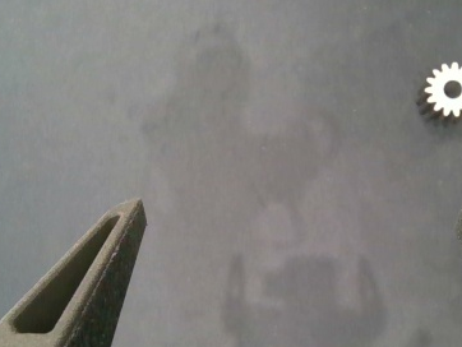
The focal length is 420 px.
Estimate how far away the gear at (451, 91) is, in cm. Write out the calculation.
True size ≈ 4.2 cm
Opposite edges: (444, 118), (459, 66)
Size in the image = √((459 − 444)² + (118 − 66)²) = 54 px
Distance = focal length × true size / size in the image = 420 × 4.2 / 54 = 32.7 cm
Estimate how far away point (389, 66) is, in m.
0.35
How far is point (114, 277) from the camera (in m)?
0.10
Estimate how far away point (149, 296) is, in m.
0.35
